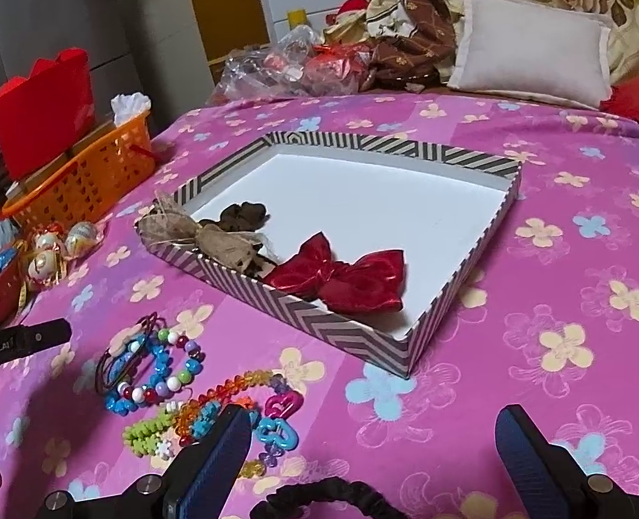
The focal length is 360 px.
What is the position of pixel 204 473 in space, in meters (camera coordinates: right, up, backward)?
(-0.030, -0.050, -0.073)

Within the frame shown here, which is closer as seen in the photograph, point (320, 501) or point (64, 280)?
point (320, 501)

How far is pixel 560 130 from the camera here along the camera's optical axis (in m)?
0.412

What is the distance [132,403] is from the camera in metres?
0.213

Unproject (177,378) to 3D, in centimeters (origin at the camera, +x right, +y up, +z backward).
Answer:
(-9.8, -7.6, -21.9)

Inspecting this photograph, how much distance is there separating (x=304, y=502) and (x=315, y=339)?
10.6 centimetres

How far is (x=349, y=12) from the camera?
0.934m

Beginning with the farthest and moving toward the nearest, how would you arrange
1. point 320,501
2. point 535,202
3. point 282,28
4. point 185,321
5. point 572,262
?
point 282,28 → point 535,202 → point 185,321 → point 572,262 → point 320,501

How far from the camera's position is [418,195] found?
1.091 ft

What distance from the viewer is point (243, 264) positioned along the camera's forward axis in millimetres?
268

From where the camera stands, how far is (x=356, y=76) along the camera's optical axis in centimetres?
85.3

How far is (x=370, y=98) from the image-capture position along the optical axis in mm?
693

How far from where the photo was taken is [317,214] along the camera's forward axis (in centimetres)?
34.3

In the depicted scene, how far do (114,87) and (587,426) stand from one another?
1606mm

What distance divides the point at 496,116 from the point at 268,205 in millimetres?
372

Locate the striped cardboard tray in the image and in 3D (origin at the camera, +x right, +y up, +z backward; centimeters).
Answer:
(307, 312), at (-0.7, -3.0, -20.6)

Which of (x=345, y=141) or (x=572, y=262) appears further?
(x=345, y=141)

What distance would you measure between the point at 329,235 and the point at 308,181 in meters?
0.118
